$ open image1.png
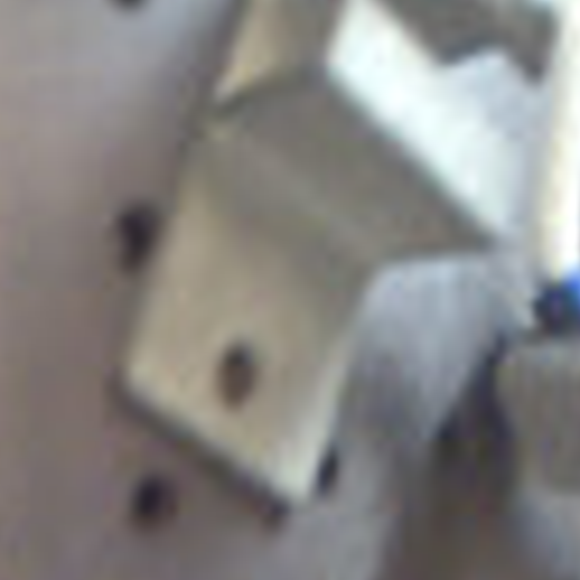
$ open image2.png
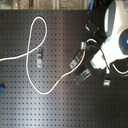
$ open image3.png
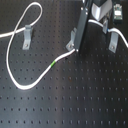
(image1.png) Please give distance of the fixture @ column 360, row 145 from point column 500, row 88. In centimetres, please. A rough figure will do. 5 centimetres.
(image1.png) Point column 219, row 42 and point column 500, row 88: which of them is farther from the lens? Point column 500, row 88.
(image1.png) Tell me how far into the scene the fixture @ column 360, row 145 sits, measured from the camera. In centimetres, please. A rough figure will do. 11 centimetres.
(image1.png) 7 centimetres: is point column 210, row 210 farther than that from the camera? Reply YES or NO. YES.
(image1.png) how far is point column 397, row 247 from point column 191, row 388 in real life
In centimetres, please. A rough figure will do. 3 centimetres.
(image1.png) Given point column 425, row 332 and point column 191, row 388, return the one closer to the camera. Point column 191, row 388.
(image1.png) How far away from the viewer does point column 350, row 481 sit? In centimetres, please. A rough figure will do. 13 centimetres.
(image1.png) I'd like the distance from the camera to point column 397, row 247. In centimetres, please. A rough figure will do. 12 centimetres.
